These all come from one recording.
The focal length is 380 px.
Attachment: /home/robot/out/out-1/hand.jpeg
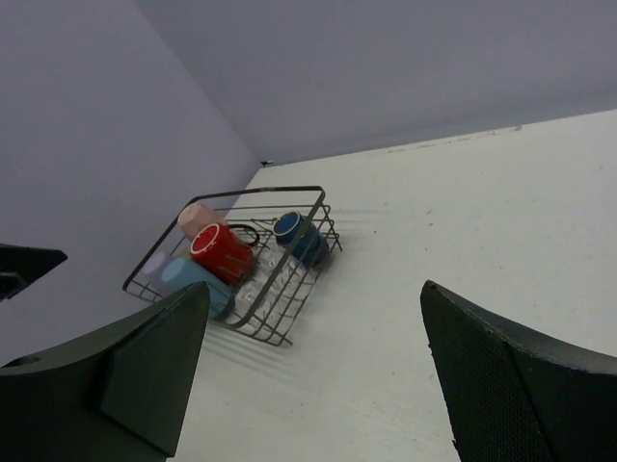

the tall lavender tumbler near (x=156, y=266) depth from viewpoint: 68cm
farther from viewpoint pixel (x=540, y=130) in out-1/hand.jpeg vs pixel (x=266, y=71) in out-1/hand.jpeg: pixel (x=266, y=71) in out-1/hand.jpeg
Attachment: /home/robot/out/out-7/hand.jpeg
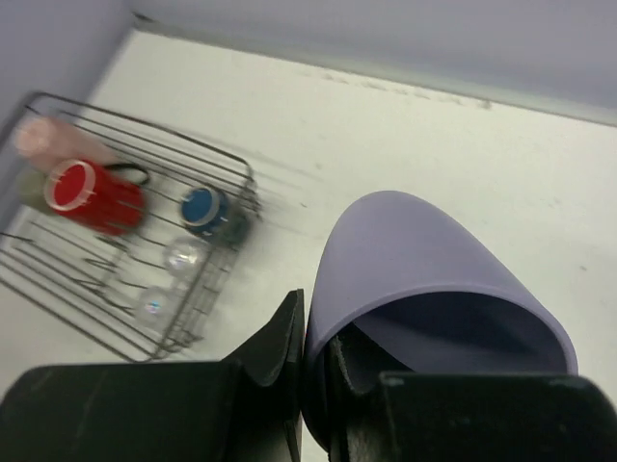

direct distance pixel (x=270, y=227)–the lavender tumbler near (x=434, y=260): 42cm
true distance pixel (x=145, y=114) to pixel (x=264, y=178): 25cm
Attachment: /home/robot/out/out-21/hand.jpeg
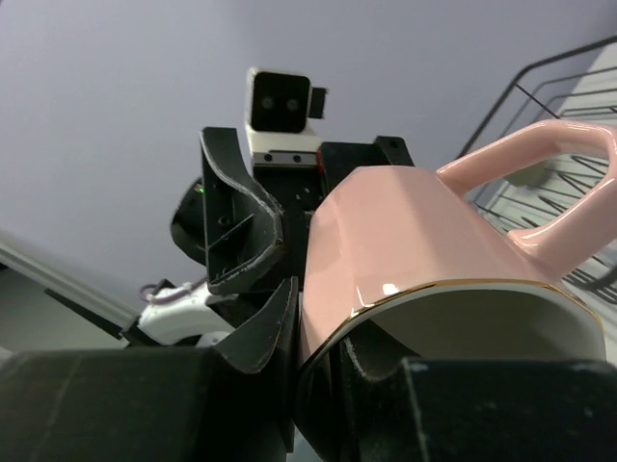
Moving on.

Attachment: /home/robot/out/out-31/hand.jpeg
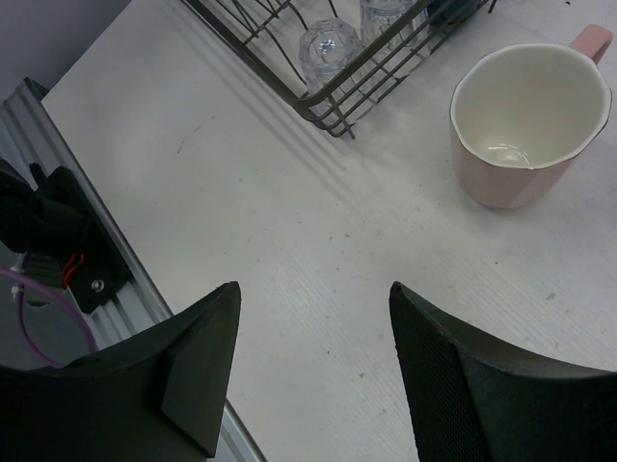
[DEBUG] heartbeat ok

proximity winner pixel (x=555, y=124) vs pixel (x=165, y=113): pixel (x=555, y=124)
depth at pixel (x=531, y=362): 7cm
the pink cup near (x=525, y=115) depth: 26cm
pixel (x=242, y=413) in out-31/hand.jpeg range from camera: 34cm
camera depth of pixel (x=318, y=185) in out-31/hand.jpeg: 37cm
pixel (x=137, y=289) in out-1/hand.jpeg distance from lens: 84cm
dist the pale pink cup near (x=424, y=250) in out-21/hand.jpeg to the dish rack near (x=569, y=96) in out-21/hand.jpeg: 73cm
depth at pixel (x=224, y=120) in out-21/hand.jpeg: 69cm
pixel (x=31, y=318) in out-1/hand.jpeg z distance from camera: 70cm
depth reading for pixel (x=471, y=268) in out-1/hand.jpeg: 47cm
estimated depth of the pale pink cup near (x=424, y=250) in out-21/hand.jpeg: 9cm
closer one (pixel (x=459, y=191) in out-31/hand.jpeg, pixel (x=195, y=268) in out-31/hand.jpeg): pixel (x=459, y=191) in out-31/hand.jpeg
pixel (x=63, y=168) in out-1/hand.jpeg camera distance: 73cm
